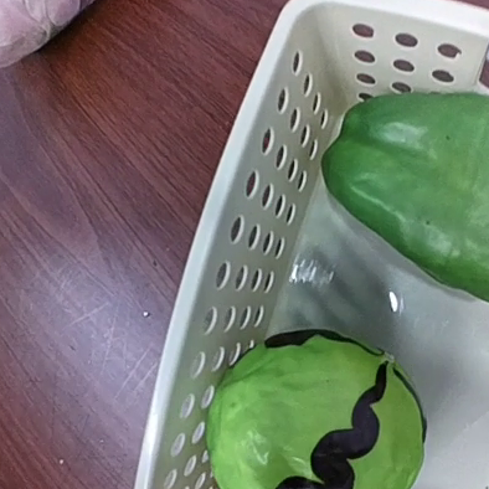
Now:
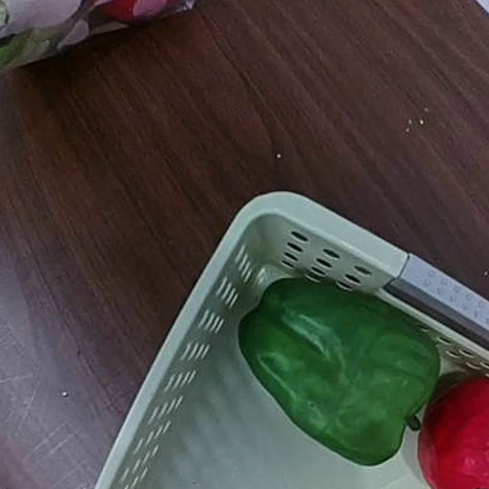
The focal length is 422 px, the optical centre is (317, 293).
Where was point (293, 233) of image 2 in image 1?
[355, 30]
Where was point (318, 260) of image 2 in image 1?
[396, 63]
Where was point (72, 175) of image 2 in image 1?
[119, 92]
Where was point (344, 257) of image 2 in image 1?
[422, 37]
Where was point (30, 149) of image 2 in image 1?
[73, 86]
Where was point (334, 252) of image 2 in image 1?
[408, 34]
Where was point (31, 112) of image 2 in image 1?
[68, 55]
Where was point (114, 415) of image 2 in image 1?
hidden
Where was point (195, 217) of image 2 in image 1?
hidden
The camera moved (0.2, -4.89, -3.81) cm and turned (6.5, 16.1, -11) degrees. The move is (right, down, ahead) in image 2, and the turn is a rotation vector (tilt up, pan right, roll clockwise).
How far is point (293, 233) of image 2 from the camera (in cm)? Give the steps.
Match in image 1: (355, 30)
Lens distortion: too large to triangulate
Estimated depth ≈ 17.0 cm
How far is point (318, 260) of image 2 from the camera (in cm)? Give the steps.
Match in image 1: (396, 63)
Lens distortion: too large to triangulate
Estimated depth ≈ 18.0 cm
